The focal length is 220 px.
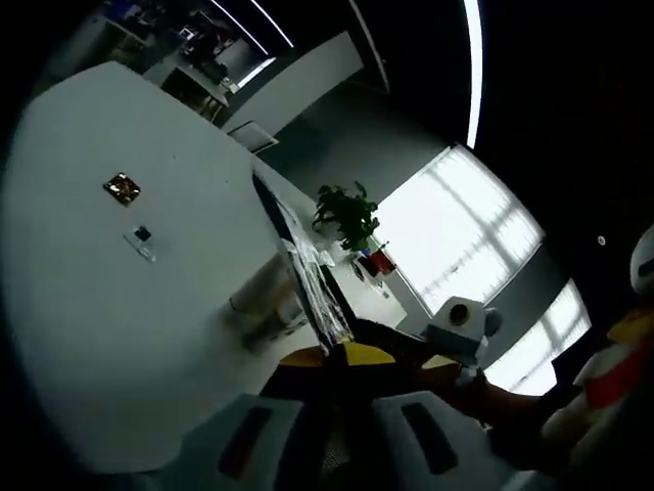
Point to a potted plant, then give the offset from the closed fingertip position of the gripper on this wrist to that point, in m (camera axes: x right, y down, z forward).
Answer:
(346,215), offset (0.079, -0.194, 0.923)

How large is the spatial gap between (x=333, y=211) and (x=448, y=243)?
1.83 metres

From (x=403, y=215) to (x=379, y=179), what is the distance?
57.1 centimetres

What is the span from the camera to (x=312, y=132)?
3267mm

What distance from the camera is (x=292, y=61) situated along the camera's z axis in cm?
199.2

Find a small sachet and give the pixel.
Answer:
(141, 239)

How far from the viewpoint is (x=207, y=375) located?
189 mm

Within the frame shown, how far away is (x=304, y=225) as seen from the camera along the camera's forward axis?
1019 millimetres

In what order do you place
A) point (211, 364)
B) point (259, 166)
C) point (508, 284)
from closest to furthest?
point (211, 364)
point (259, 166)
point (508, 284)

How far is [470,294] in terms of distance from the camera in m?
2.05

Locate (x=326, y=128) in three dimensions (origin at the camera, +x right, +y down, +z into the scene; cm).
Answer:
(-8.0, -190.8, 317.9)

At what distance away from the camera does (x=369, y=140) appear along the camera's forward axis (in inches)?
112.77

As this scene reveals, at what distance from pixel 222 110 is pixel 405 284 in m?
3.36

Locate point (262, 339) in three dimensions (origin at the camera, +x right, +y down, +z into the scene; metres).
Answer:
(-0.095, 0.129, 0.266)

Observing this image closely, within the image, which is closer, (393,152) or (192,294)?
(192,294)

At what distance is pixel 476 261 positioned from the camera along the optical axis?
208.5 centimetres

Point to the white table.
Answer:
[112, 326]

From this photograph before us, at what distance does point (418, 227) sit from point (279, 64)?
2.85 m

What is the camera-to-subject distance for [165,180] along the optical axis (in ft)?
1.12

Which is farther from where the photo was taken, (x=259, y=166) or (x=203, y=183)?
(x=259, y=166)
